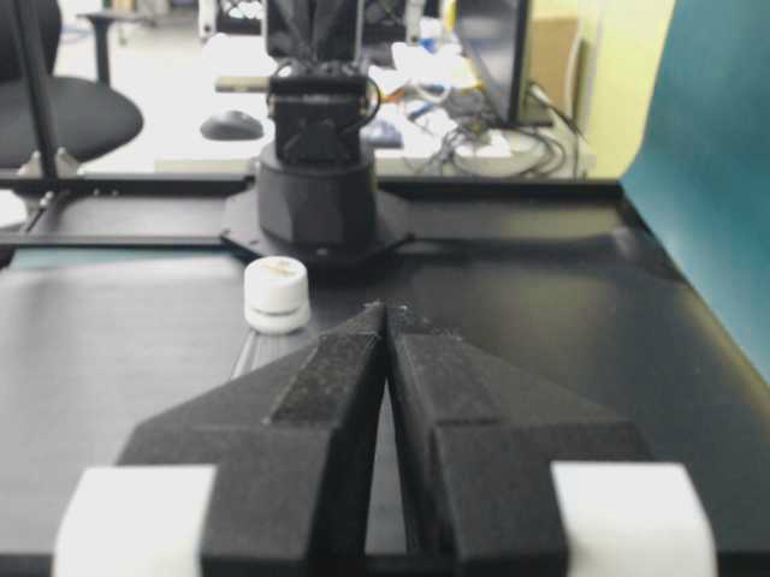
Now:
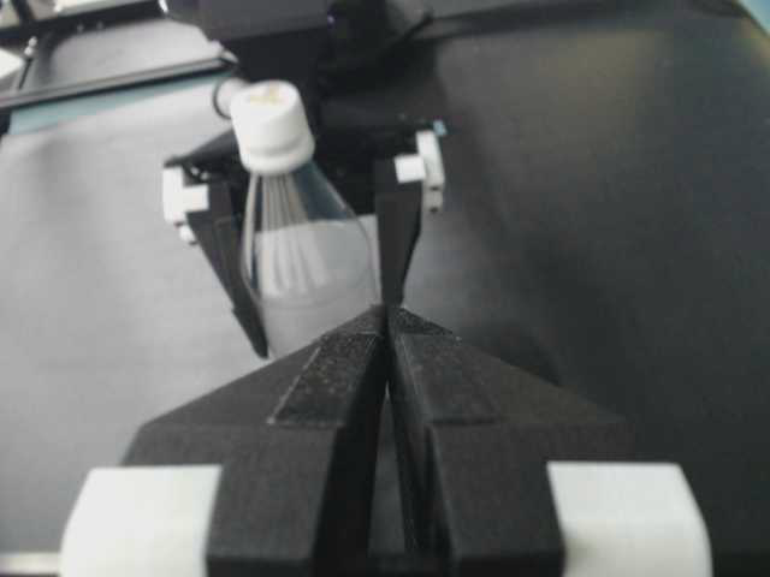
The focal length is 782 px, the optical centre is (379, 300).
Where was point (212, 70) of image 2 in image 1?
[213, 246]
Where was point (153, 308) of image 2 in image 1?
[121, 440]
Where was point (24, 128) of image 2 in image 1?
[25, 265]
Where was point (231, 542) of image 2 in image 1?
on the gripper
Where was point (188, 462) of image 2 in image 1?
on the gripper
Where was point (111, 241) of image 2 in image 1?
[90, 374]
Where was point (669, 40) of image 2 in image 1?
[615, 288]
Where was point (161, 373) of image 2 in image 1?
hidden
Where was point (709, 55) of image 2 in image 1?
[648, 306]
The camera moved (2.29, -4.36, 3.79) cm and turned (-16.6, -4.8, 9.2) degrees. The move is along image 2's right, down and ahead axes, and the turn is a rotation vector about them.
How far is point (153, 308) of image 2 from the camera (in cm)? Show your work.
In image 1: (121, 440)
Lens distortion: small
Without the rotation = (121, 440) rotated by (16.6, 4.8, -9.2) degrees = (202, 245)
Parallax in y = 245 − 308 = -63 px
Pixels from centre = 245 − 300 = -55 px
Depth = (focal length × move down − pixels from centre × move ahead) / parallax = (782 × (-4.36) − (-55) × 3.79) / (-63) = (-3409.52 − (-208.45)) / (-63) = -3201.07 / (-63) = 50.8 cm
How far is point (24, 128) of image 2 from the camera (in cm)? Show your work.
In image 1: (25, 265)
Lens distortion: small
Without the rotation = (25, 265) rotated by (16.6, 4.8, -9.2) degrees = (68, 89)
Parallax in x = 68 − 24 = 44 px
Pixels from centre = 68 − 379 = -311 px
Depth = (focal length × move right − pixels from centre × move ahead) / parallax = (782 × 2.29 − (-311) × 3.79) / 44 = (1790.78 − (-1178.69)) / 44 = 2969.47 / 44 = 67.5 cm
